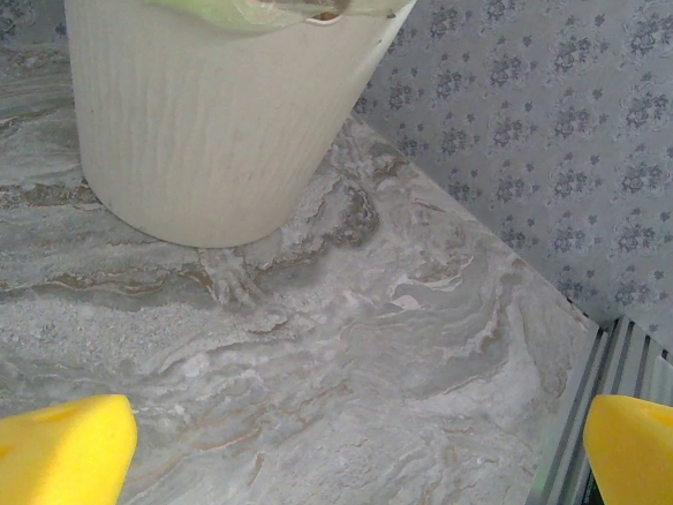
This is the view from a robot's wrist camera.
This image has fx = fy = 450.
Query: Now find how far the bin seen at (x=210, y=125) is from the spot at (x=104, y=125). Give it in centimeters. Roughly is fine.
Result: Roughly 9 cm
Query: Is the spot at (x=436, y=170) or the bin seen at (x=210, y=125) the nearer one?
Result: The bin seen at (x=210, y=125)
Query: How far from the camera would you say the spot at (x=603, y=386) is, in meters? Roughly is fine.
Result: Roughly 0.55 m
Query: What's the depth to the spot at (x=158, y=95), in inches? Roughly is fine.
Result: Roughly 12 in
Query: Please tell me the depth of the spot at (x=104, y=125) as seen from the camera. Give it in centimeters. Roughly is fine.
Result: Roughly 34 cm
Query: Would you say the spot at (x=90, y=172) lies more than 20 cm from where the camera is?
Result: Yes
